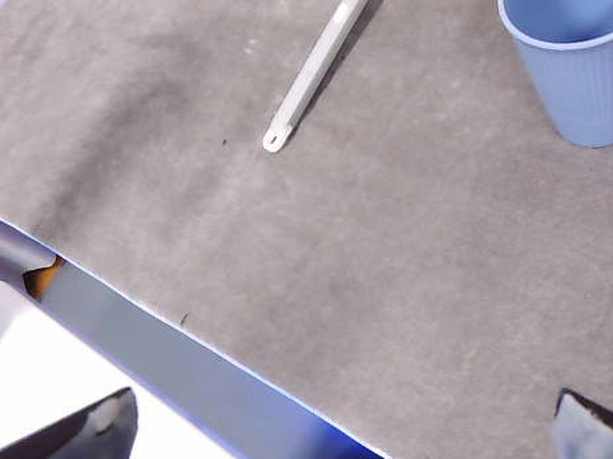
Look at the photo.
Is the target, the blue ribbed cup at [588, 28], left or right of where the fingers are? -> Right.
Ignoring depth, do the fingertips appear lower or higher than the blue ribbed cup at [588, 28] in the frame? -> Lower.
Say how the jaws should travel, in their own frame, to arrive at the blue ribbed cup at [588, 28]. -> Right by 141 millimeters / up by 86 millimeters / forward by 269 millimeters.
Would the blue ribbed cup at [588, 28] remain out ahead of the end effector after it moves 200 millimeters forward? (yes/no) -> Yes.
